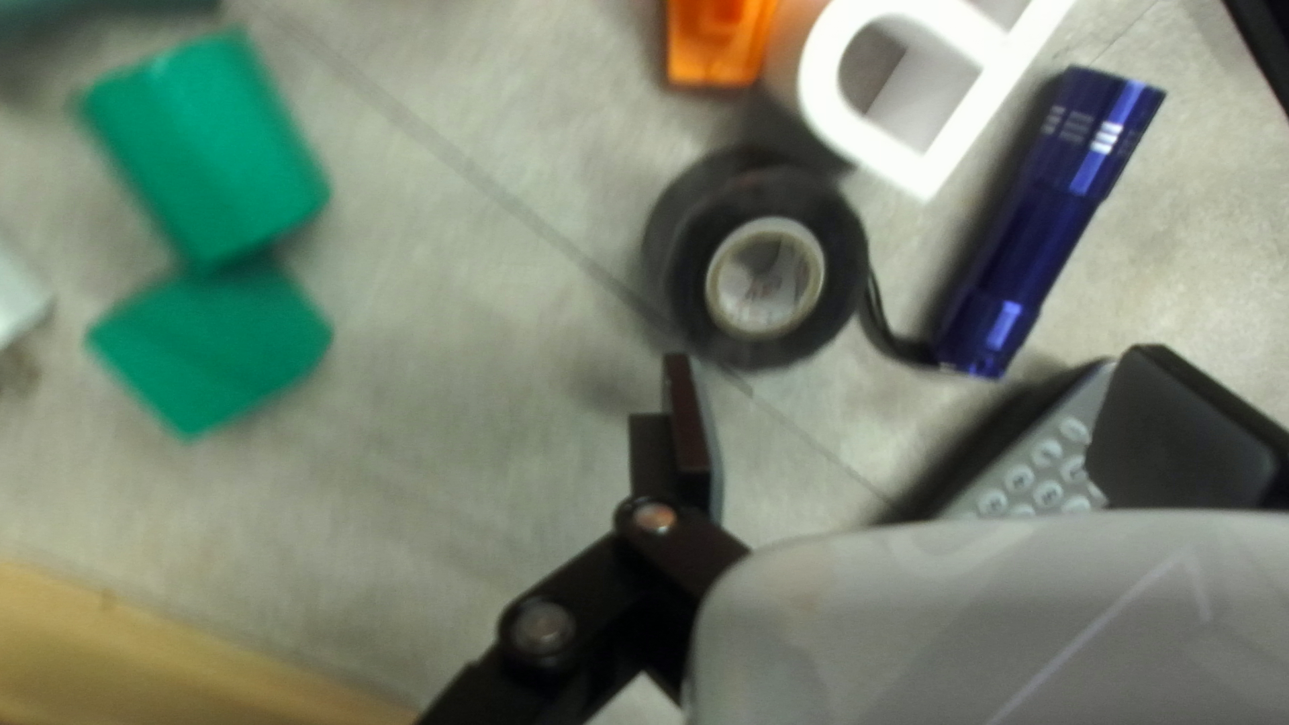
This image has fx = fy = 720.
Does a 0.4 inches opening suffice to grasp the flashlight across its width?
Nope.
